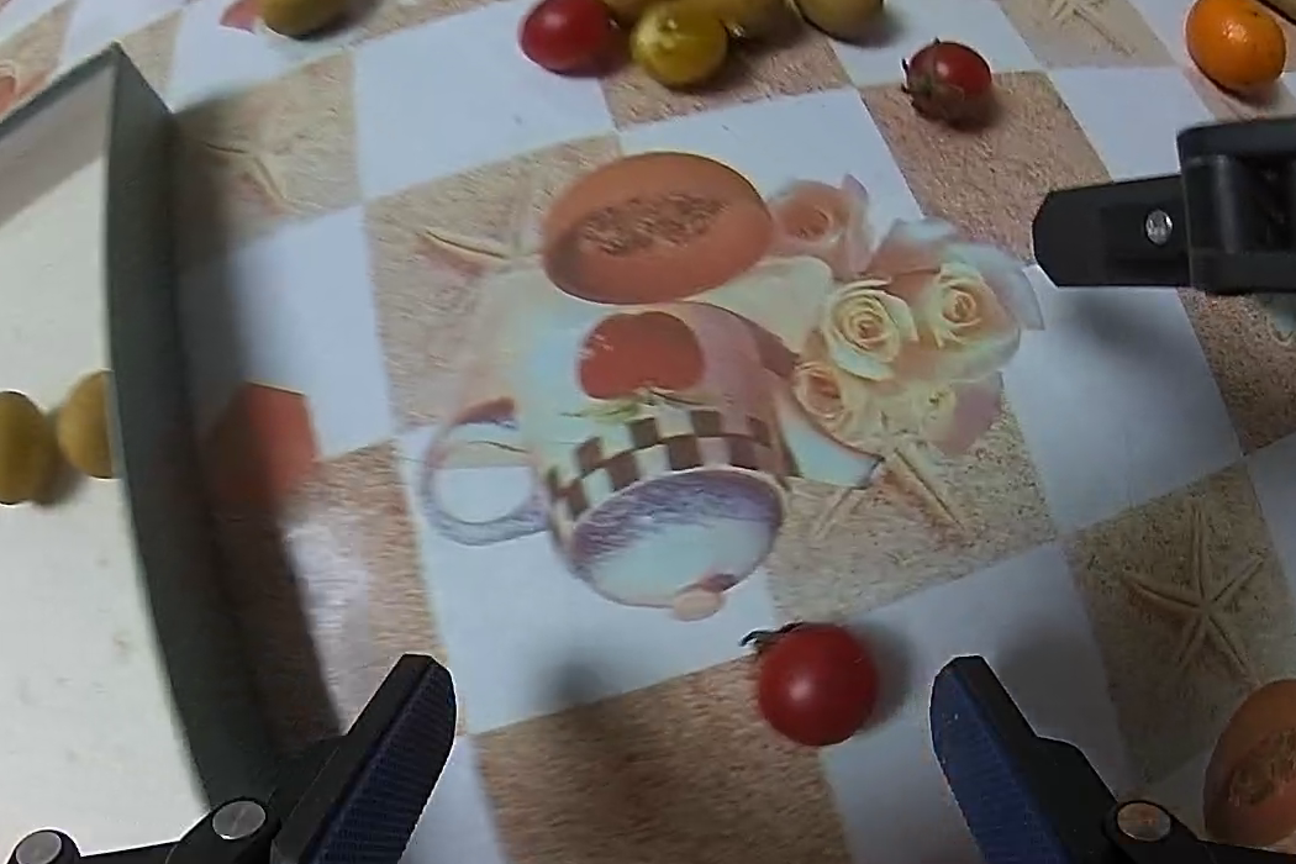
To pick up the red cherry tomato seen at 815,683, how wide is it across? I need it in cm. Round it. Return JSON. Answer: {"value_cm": 2}
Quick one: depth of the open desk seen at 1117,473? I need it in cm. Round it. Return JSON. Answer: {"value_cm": 16}
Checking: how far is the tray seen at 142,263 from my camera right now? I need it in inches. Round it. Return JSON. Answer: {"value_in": 6}
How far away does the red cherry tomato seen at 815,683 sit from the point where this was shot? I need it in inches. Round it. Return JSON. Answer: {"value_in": 5}
